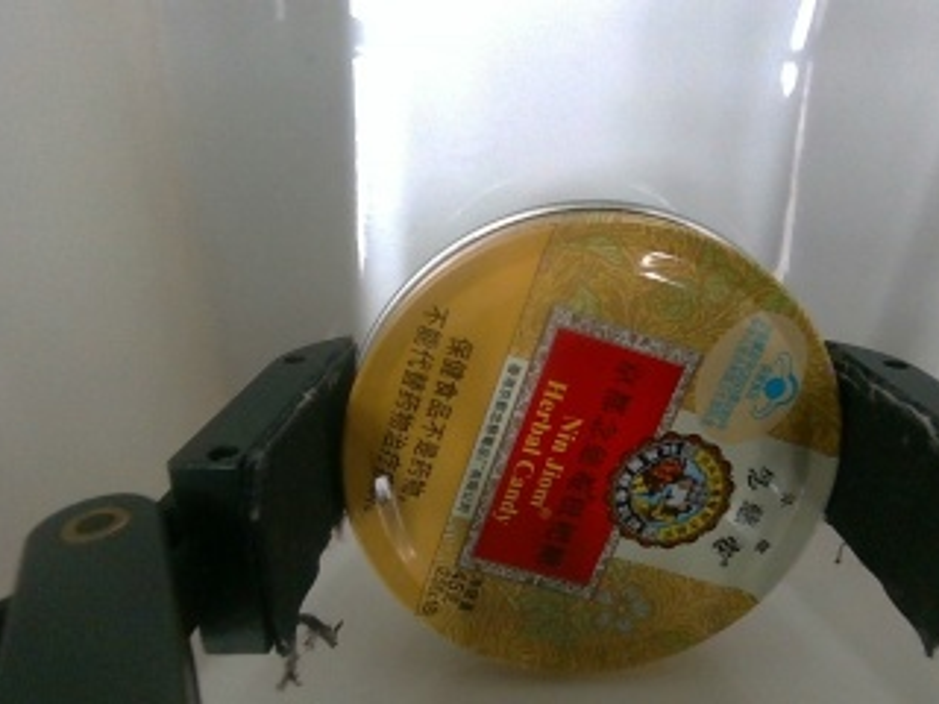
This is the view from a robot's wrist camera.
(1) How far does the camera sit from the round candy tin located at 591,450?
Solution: about 8.5 centimetres
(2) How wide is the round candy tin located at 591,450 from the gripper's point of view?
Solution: about 6.7 centimetres
